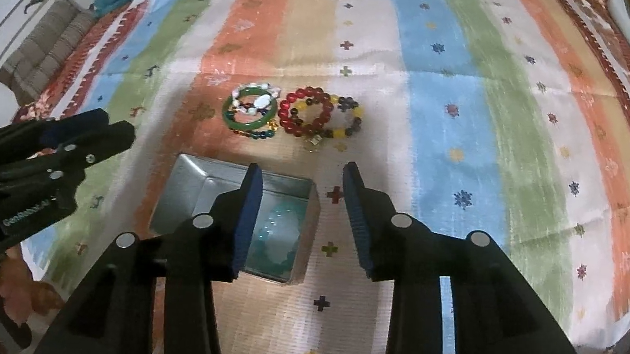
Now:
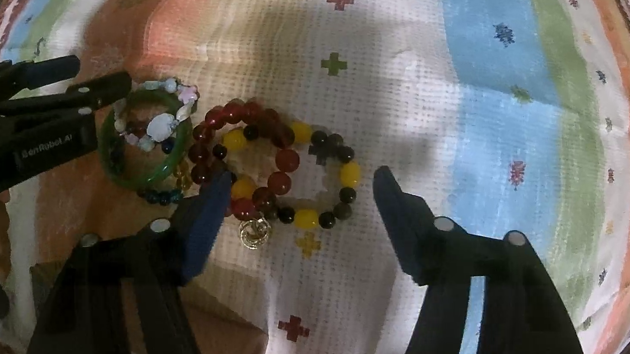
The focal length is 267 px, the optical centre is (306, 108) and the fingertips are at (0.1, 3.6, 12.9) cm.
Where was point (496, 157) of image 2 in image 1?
[434, 102]
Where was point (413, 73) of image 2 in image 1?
[383, 70]
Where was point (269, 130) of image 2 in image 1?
[318, 99]
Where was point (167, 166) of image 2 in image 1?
[264, 120]
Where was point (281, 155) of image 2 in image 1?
[324, 110]
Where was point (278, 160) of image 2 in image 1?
[322, 112]
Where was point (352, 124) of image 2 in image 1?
[356, 93]
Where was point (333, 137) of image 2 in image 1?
[348, 98]
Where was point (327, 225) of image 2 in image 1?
[348, 135]
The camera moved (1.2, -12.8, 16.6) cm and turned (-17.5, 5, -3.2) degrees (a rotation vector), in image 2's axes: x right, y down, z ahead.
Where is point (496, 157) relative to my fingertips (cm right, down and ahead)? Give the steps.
In image 1: (434, 102)
Lens distortion: too large to triangulate
Estimated depth ≈ 14.5 cm
Right of the camera ≈ 12.8 cm
Down from the camera ≈ 3.3 cm
Offset = (right, down, depth) − fingertips = (12.8, 3.3, 14.5) − (0.1, 3.6, 12.9) = (12.7, -0.3, 1.6) cm
If I closed now, would that point be between the fingertips? no
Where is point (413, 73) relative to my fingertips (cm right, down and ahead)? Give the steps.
In image 1: (383, 70)
Lens distortion: small
With the camera's turn undone = (383, 70) rotated by (17.5, -5, 3.2) degrees = (369, -14)
Disparity in y = -14 − 73 = -87 px
Pixels from centre = -14 − 108 = -122 px
Depth = (focal length × move down − pixels from centre × move ahead) / disparity = (267 × (-12.8) − (-122) × 16.6) / (-87) = (-3417.6 − (-2025.2)) / (-87) = -1392.4 / (-87) = 16.0 cm
Right of the camera ≈ 6.8 cm
Down from the camera ≈ -2.2 cm
Offset = (right, down, depth) − fingertips = (6.8, -2.2, 16.0) − (0.1, 3.6, 12.9) = (6.7, -5.8, 3.1) cm
If I closed now, would that point be between the fingertips? no
